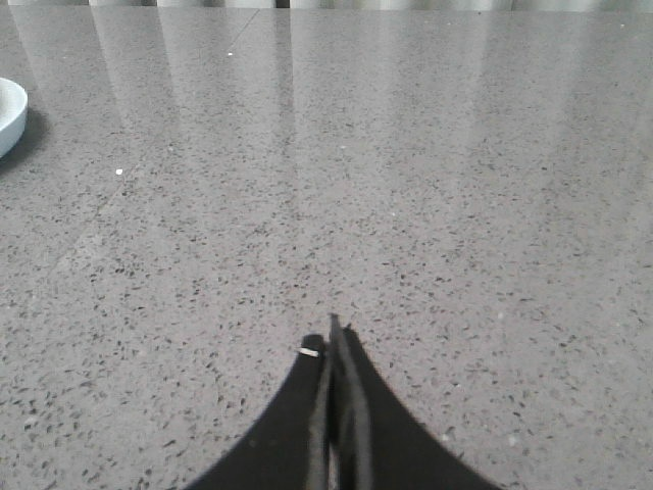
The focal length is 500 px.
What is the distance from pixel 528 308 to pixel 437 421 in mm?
67

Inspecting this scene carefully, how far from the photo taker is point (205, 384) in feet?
0.55

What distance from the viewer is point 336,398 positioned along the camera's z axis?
89 millimetres

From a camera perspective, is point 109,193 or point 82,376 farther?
point 109,193

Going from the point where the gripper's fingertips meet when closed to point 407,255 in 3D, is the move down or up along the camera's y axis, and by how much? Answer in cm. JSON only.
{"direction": "up", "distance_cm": 2.2}

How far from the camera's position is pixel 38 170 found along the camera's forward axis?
0.952ft

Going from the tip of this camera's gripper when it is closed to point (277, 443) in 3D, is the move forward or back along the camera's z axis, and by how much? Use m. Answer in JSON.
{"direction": "back", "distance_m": 0.045}

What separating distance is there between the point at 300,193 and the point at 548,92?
239mm

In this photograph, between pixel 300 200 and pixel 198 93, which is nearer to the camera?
pixel 300 200

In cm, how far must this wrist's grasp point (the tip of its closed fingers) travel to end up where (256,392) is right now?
5.9

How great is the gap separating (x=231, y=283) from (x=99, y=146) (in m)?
0.17

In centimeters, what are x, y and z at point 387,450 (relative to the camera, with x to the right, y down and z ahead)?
(0.9, 3.0, 6.9)

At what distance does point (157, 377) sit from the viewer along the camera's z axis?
0.561 feet

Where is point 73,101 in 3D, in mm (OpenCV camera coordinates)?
(-186, -98, 379)

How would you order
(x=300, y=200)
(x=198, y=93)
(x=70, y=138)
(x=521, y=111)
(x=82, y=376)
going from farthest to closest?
(x=198, y=93), (x=521, y=111), (x=70, y=138), (x=300, y=200), (x=82, y=376)

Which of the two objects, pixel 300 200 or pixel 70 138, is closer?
pixel 300 200

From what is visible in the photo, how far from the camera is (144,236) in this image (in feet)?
0.78

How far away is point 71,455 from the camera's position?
14.8cm

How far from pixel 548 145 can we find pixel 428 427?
225 mm

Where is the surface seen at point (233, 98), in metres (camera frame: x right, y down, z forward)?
(-0.069, -0.103, 0.386)

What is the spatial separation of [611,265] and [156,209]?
214 mm

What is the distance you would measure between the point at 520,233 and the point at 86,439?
196 mm

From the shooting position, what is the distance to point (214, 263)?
0.22 m

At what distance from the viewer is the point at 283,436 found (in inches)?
2.89

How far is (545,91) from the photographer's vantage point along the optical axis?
39.4cm

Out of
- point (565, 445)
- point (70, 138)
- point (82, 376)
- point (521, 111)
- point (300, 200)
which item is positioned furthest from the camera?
point (521, 111)

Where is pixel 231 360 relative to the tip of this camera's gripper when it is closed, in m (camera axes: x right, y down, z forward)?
(-0.035, 0.013, 0.060)
